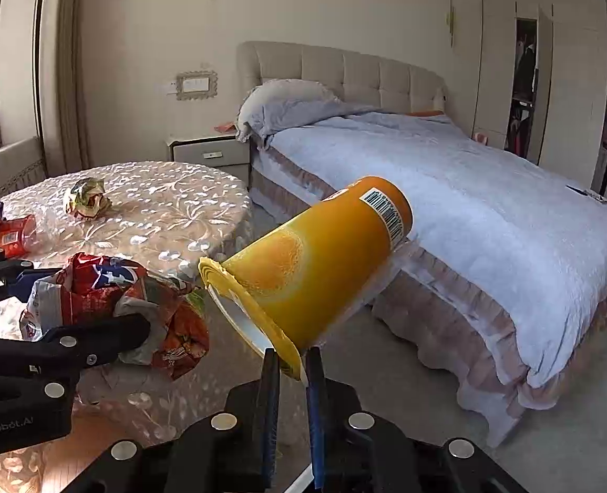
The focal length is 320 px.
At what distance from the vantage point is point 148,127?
5.988 feet

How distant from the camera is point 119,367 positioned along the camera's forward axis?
0.118 m

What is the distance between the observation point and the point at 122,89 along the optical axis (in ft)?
5.340

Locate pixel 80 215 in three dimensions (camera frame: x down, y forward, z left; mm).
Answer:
(-55, 388, 322)

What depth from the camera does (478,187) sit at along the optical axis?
2.745 ft

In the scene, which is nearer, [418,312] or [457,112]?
[418,312]

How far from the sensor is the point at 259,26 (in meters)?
1.830

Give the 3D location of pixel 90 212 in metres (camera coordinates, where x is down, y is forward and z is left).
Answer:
(-0.058, 0.399, 0.309)

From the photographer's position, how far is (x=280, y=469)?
58.7 cm

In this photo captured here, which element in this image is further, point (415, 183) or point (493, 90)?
point (493, 90)

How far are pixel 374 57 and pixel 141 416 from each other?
2.703m

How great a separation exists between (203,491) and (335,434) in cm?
3.5

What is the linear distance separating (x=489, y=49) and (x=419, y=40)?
40.60 inches

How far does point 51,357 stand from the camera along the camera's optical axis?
80 millimetres

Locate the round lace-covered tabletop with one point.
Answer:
(167, 210)

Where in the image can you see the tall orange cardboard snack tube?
(320, 263)

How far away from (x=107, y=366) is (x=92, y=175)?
745mm

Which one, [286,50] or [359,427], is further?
[286,50]

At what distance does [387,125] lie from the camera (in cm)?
193.1
